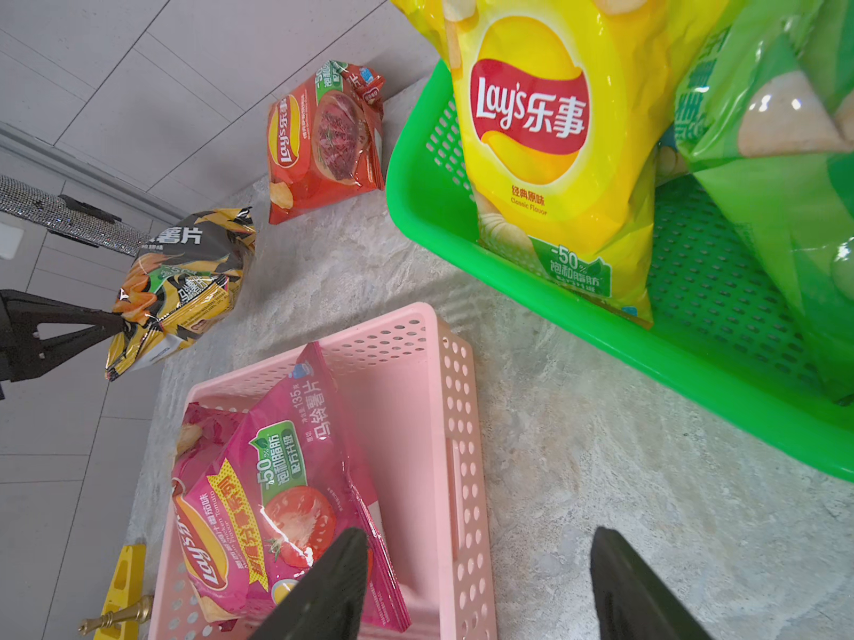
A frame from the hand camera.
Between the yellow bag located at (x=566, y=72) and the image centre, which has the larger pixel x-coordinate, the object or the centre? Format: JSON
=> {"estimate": "the object"}
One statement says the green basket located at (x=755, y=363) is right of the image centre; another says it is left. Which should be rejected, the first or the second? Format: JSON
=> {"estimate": "the second"}
